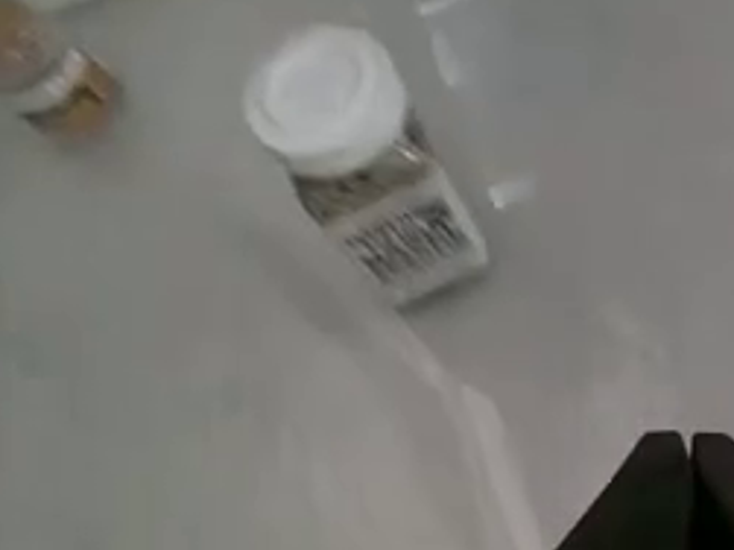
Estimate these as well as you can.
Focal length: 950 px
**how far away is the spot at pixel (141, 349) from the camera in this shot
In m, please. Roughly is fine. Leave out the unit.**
0.41

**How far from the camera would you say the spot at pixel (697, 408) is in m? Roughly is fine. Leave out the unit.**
0.31

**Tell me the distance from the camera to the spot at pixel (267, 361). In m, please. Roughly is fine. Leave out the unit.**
0.38

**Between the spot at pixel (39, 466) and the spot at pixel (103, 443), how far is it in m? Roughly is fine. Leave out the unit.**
0.03

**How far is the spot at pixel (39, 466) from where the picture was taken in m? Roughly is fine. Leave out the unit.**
0.40

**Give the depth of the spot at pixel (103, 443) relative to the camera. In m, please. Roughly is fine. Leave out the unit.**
0.39

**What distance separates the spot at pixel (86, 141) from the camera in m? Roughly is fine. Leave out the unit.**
0.47

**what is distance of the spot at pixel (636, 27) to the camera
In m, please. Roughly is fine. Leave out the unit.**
0.39

